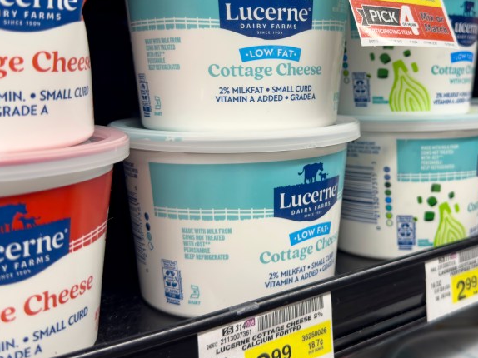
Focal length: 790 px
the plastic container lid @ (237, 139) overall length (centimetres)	12.3
